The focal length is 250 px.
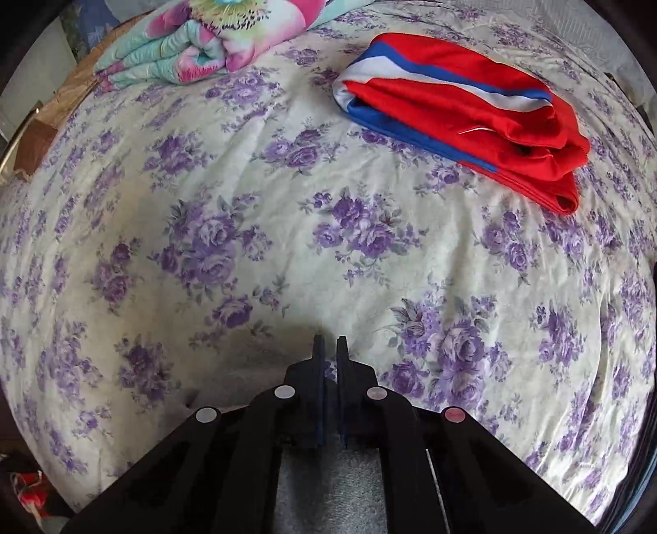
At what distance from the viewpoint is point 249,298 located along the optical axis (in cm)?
13.5

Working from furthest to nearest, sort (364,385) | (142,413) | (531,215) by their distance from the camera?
(531,215) → (142,413) → (364,385)

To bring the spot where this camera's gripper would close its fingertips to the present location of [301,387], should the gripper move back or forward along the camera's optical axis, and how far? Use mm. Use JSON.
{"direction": "back", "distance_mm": 44}

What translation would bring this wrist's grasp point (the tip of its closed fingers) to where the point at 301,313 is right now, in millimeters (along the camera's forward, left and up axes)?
(4, 16, 19)

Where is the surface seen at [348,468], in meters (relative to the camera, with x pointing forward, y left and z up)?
(0.108, -0.010, -0.101)

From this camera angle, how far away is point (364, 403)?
0.077 m

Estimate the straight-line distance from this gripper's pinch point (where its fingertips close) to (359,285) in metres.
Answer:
0.037

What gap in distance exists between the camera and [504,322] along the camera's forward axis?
12.3 centimetres

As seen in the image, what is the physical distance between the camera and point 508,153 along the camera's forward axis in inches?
5.37

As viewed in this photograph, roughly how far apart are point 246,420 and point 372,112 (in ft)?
0.628

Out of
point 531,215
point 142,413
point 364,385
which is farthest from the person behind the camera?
point 531,215

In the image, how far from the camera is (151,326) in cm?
13.0

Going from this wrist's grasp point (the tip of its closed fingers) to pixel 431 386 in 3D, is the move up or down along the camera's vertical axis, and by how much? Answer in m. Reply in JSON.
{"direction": "down", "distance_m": 0.020}

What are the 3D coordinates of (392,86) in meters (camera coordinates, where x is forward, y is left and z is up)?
(0.133, -0.043, 0.133)

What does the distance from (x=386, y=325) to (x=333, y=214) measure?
71 mm

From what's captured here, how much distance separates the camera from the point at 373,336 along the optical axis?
128 mm

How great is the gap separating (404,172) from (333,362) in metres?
0.128

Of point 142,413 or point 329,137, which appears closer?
point 142,413

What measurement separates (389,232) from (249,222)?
84 millimetres

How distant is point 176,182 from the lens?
0.493ft

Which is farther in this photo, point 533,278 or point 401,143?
point 401,143

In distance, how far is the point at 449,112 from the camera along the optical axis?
0.139m

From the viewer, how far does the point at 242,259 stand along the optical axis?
14.1cm

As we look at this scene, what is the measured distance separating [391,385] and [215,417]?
0.089 meters

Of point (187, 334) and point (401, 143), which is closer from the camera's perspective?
point (187, 334)

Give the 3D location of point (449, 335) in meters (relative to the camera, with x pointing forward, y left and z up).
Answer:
(0.125, -0.065, -0.030)

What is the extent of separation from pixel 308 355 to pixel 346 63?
10.97 inches
